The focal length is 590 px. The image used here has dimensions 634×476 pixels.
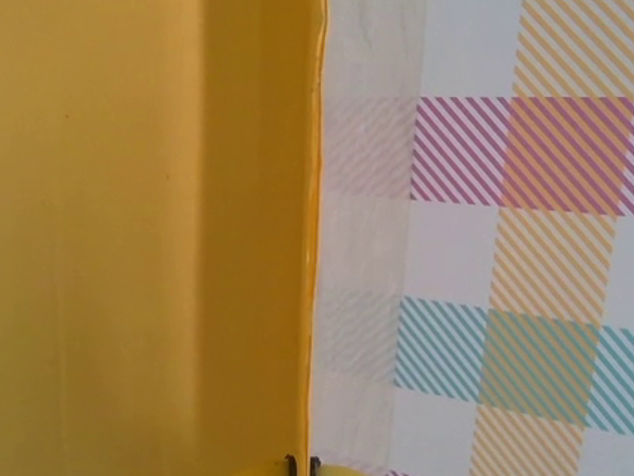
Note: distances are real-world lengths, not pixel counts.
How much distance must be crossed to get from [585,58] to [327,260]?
25.9 cm

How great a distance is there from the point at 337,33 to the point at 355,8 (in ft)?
0.10

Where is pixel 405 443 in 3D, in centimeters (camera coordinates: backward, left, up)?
(-55.4, -8.4, -19.8)

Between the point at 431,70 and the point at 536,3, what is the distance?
3.58 inches

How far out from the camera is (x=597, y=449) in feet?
1.58

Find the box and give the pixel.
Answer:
(63,217)

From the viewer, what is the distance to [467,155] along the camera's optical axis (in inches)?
19.73

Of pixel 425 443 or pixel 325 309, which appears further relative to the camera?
pixel 425 443

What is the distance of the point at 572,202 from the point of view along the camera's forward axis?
471mm

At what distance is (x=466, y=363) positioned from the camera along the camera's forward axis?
521 millimetres

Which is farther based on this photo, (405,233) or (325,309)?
(405,233)

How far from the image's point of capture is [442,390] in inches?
20.98

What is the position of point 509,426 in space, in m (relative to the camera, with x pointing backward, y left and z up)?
(-0.511, -0.169, -0.166)

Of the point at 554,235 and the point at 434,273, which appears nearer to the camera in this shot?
the point at 554,235

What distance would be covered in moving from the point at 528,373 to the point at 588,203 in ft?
0.49

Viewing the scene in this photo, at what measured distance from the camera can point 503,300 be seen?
19.73 inches

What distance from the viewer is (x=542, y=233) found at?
1.586ft

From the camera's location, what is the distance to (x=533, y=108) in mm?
476
